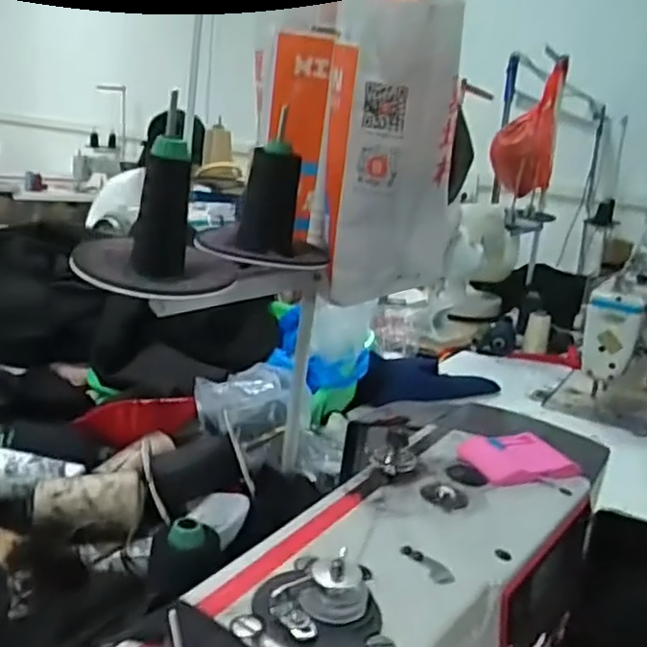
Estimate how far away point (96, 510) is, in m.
0.653
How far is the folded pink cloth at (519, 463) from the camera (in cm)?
44.4
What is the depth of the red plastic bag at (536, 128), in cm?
165.3
